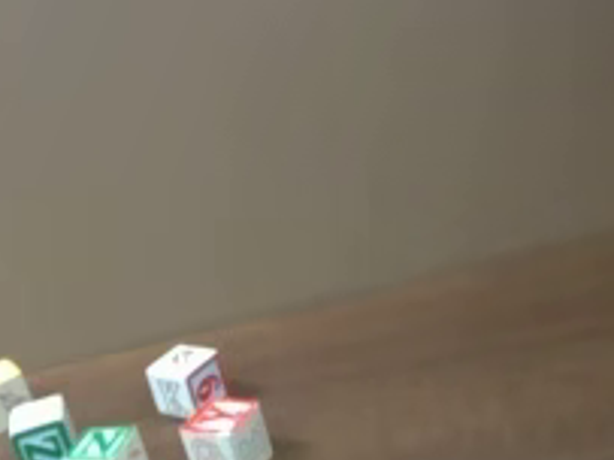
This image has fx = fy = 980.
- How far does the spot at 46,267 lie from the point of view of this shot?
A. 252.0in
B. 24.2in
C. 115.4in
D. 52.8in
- B.
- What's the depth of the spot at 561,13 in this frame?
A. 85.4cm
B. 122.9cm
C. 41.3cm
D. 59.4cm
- D.
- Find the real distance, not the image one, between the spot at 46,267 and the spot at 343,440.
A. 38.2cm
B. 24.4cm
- B.
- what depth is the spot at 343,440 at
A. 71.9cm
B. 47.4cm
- B.
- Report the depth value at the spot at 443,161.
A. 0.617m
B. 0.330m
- A.
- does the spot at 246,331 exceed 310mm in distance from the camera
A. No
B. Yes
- B.
